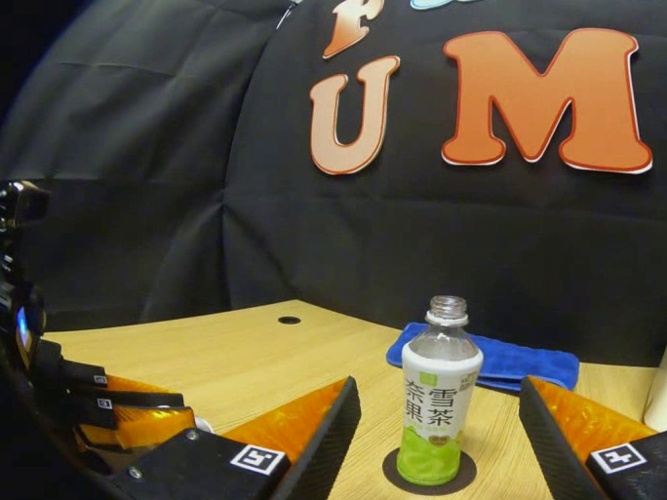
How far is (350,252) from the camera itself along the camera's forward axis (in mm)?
683

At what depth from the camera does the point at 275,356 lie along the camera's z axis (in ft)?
1.721

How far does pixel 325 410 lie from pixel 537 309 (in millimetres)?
450

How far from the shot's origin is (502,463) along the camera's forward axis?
0.217 m

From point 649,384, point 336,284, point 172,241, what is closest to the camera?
point 649,384

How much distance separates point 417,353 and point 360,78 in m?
0.697

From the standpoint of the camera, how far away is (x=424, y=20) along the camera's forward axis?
19.98 inches

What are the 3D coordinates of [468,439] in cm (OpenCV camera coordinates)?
(13.3, 25.2, 27.4)

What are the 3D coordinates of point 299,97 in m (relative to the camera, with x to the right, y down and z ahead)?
(-0.129, -0.478, 0.794)

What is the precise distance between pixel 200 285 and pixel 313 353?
0.642m

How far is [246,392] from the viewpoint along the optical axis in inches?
15.77

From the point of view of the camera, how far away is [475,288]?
1.618 feet

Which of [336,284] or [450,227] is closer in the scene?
[450,227]

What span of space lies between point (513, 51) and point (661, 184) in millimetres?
368

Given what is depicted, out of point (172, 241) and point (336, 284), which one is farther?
point (172, 241)

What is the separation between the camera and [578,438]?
0.201 ft

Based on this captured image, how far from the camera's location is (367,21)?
62.7 cm
